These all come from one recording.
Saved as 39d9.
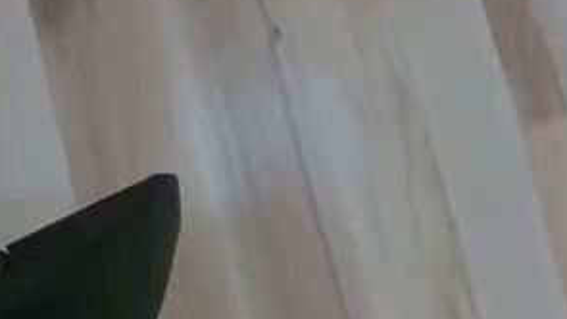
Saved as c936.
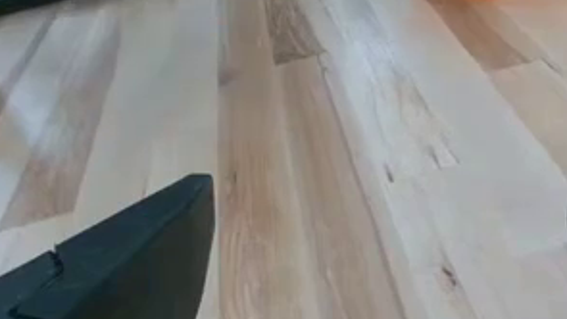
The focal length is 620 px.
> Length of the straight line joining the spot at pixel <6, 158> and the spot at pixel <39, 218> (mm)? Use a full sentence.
As the crow flies, the spot at pixel <6, 158> to the spot at pixel <39, 218> is 90 mm.
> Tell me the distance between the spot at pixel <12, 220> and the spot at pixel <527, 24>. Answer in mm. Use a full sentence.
Going straight from the spot at pixel <12, 220> to the spot at pixel <527, 24> covers 362 mm.
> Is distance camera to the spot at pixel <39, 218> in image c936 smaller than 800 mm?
yes
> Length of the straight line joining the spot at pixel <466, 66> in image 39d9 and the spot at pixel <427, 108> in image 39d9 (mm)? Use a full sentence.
Going straight from the spot at pixel <466, 66> in image 39d9 to the spot at pixel <427, 108> in image 39d9 covers 28 mm.
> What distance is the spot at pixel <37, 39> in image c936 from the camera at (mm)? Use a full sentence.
Seen from the camera, the spot at pixel <37, 39> in image c936 lies at a depth of 631 mm.
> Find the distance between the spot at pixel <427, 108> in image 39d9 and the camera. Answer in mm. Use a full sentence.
The distance from the camera to the spot at pixel <427, 108> in image 39d9 is 246 mm.
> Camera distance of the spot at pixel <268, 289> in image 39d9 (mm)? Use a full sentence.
The image puts the spot at pixel <268, 289> in image 39d9 at a depth of 221 mm.
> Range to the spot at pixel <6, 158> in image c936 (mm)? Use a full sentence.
The distance from the camera to the spot at pixel <6, 158> in image c936 is 452 mm.
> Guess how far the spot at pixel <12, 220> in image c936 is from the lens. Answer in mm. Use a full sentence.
The spot at pixel <12, 220> in image c936 sits 390 mm from the camera.
